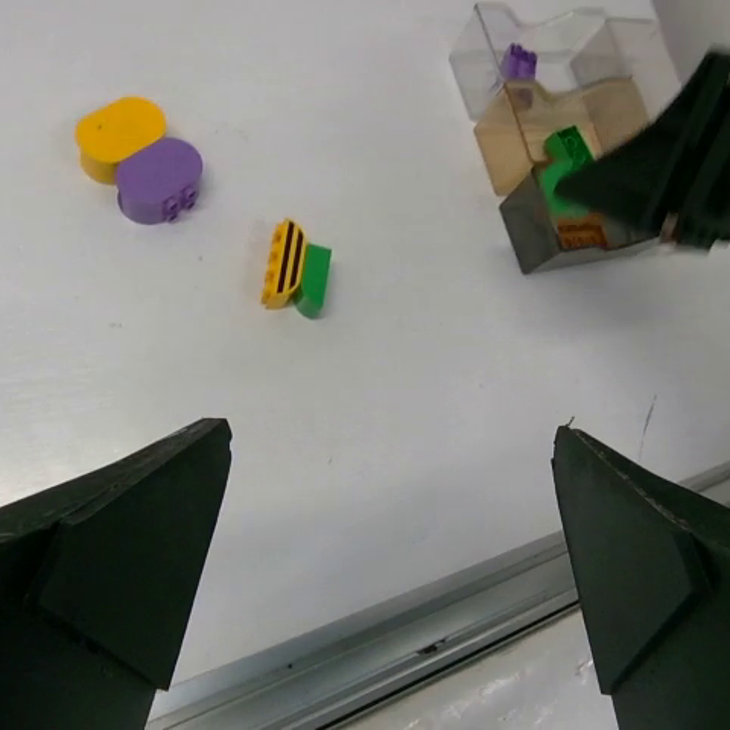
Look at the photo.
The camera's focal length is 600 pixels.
Looking at the image, how far left or right of the fingertips is the studded purple lego at (157, 181)? (Unit: m) Tell me briefly. Just about 0.173 m left.
how much further does the gripper need to advance to be level with the plain green lego at (312, 292)
(Unit: m) Tell me briefly. About 0.238 m, forward only.
How far away along the pointing direction is the studded purple lego at (157, 181) from the gripper fingertips? (Unit: m) Tell me briefly. Close to 0.279 m.
Determine if the end effector, advanced 0.5 m along its pointing direction, would still be short of the yellow lego at (285, 265). Nope.
